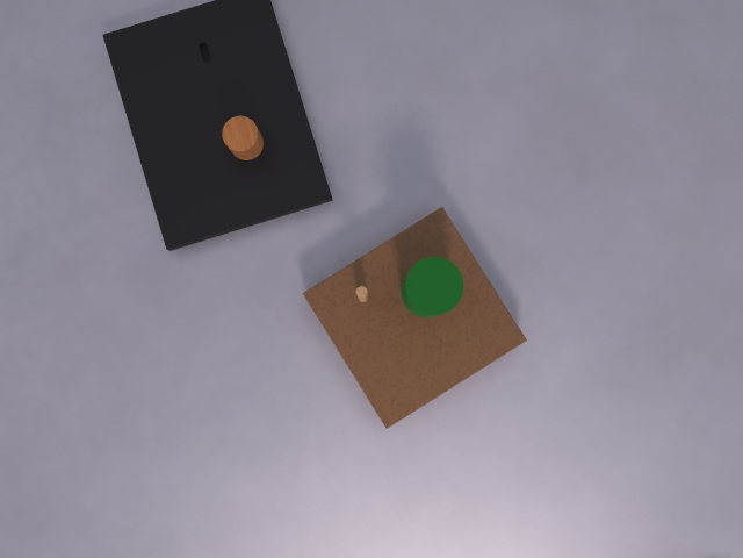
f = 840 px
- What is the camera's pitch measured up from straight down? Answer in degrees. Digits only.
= 4
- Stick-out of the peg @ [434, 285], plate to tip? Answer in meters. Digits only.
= 0.05
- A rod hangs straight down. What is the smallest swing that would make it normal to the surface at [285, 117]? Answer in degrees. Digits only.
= 0
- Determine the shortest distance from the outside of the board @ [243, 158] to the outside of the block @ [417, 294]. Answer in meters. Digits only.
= 0.04
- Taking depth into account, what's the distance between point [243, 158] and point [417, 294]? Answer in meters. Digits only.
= 0.13
